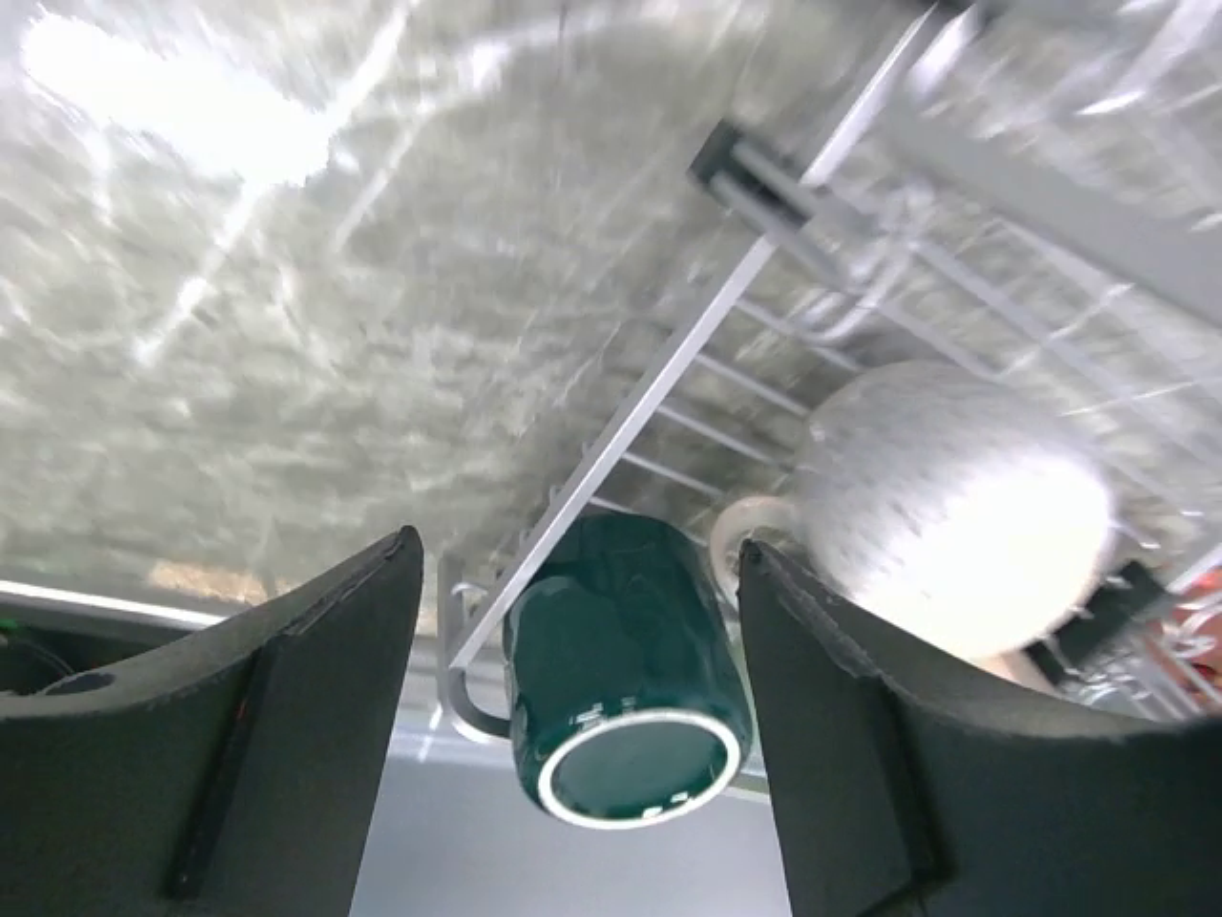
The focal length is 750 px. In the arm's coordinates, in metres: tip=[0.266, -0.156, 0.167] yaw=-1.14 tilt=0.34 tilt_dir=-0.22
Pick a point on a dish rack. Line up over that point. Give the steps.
Dish rack: pixel (957, 148)
Spot straight below the gripper: (507, 269)
Error right in the image ≈ 0.090 m
Error up in the image ≈ 0.064 m
Image right, in the arm's axes = (cos(yaw), sin(yaw)) = (cos(-1.14), sin(-1.14)) = (0.418, -0.909)
Image up, in the arm's axes = (-sin(yaw), cos(yaw)) = (0.909, 0.418)
Move = error right × image right + error up × image up = 0.090 × (0.418, -0.909) + 0.064 × (0.909, 0.418) = (0.096, -0.055) m
Target = tip + move = (0.266, -0.156) + (0.096, -0.055) = (0.362, -0.211) m
Distance to move = √(0.096² + (-0.055)²) = 0.111 m
Lined up before the move (within 0.02 m)? 0.111 ≥ 0.02, so no
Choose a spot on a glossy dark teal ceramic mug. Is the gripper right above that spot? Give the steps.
Glossy dark teal ceramic mug: pixel (631, 730)
Spot straight below the gripper: (507, 269)
Error right in the image ≈ 0.020 m
Error up in the image ≈ -0.108 m
Image right, in the arm's axes = (cos(yaw), sin(yaw)) = (cos(-1.14), sin(-1.14)) = (0.418, -0.909)
Image up, in the arm's axes = (-sin(yaw), cos(yaw)) = (0.909, 0.418)
Move = error right × image right + error up × image up = 0.020 × (0.418, -0.909) + (-0.108) × (0.909, 0.418) = (-0.090, -0.063) m
Target = tip + move = (0.266, -0.156) + (-0.090, -0.063) = (0.176, -0.219) m
Distance to move = √((-0.090)² + (-0.063)²) = 0.110 m
Lined up (within 0.02 m)? 0.110 ≥ 0.02, so no
